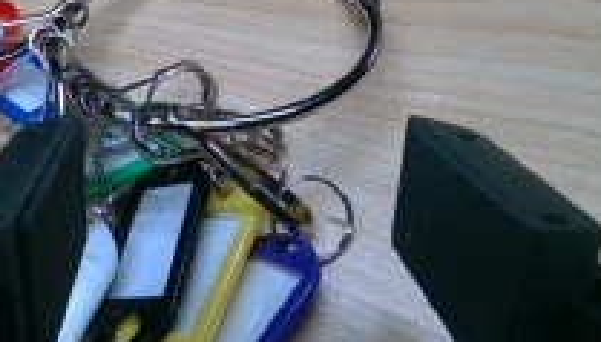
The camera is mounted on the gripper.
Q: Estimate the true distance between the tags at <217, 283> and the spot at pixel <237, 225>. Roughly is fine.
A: 13 mm
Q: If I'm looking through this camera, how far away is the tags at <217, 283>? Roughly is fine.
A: 120 mm
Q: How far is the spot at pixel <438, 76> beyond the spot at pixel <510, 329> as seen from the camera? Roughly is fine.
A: 80 mm
